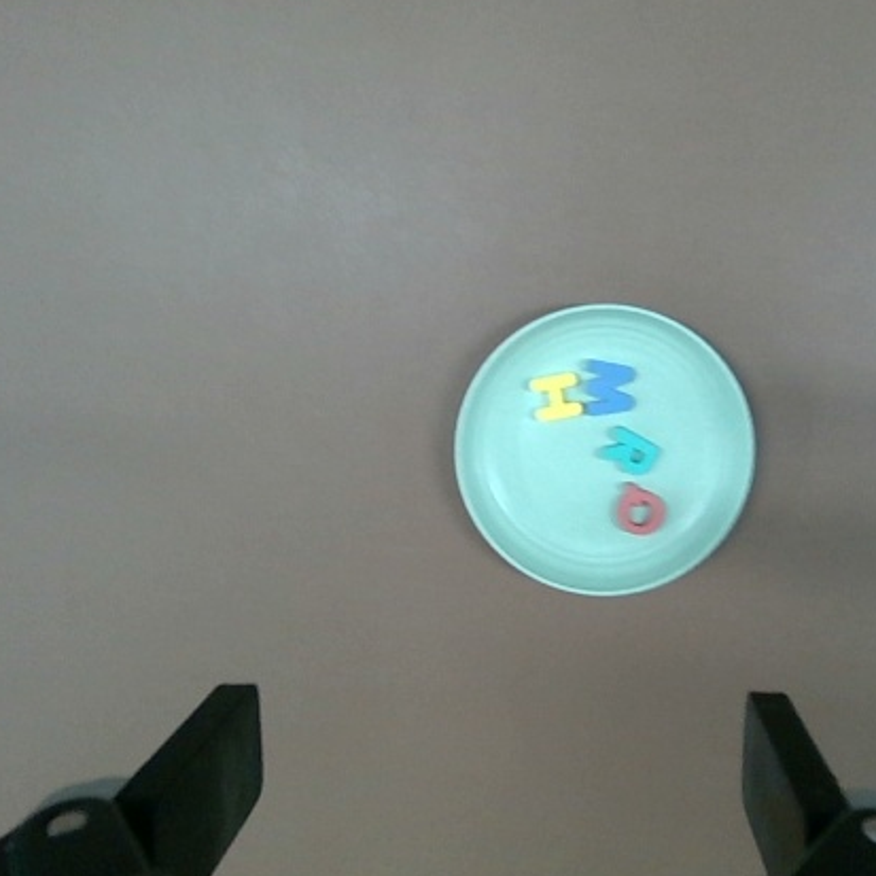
For the fingers to line up with the mint green plate at (x=556, y=507), the hand should shift 10 mm to the right.
The z-distance from the camera to the mint green plate at (x=556, y=507) is 583 mm.
